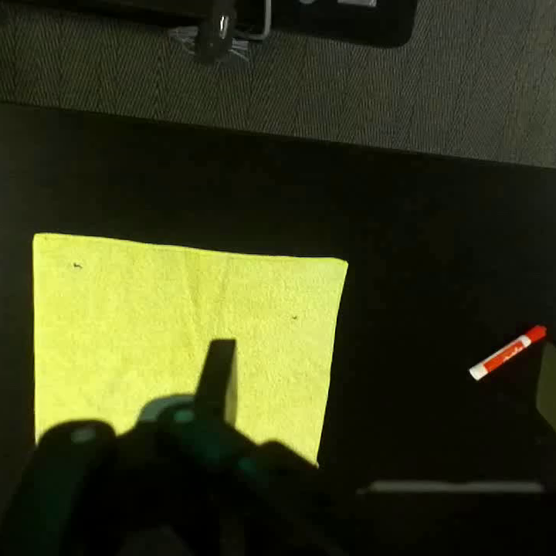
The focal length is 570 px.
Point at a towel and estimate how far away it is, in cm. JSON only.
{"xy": [133, 325], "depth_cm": 66.6}
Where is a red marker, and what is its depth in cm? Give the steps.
Position in the image: (507, 353)
Edges: (471, 375), (545, 328)
Span in the image = √((545 - 471)² + (375 - 328)²) = 88 px
Physical span ≈ 12.3 cm
Depth = focal length · physical span / span in the image = 570 · 12.3 / 88 = 79.7 cm
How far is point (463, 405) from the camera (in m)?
0.816
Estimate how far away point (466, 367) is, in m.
0.794
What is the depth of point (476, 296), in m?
0.758
